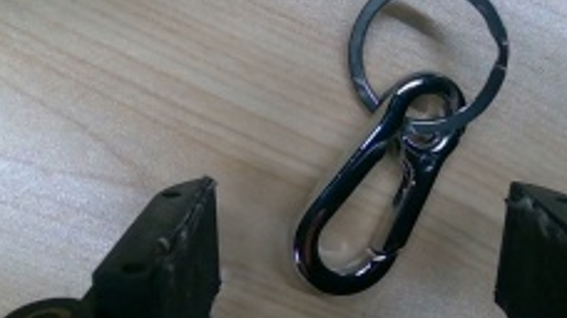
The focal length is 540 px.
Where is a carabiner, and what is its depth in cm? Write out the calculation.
Position in the image: (424, 147)
Opposite edges: (318, 286), (447, 80)
Apparent size = √((447 - 318)² + (286 - 80)²) = 243 px
True size ≈ 5.0 cm
Distance from the camera = focal length × true size / apparent size = 540 × 5.0 / 243 = 11.1 cm
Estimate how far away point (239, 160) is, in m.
0.111
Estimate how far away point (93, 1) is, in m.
0.104
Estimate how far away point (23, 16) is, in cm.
10.4
